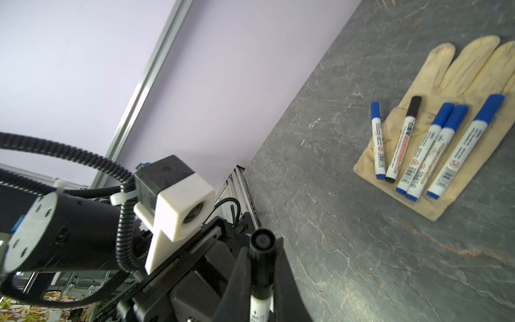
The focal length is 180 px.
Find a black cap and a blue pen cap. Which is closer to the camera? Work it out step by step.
Black cap: at (415, 102), depth ≈ 28.7 cm
Blue pen cap: at (460, 111), depth ≈ 24.2 cm
Comparison: 24.2 < 28.7
Closer to the camera: blue pen cap
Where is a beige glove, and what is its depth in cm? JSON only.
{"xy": [451, 87], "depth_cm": 26.6}
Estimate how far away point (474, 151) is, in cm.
22.4
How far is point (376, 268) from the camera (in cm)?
26.2
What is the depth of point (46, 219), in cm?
14.1
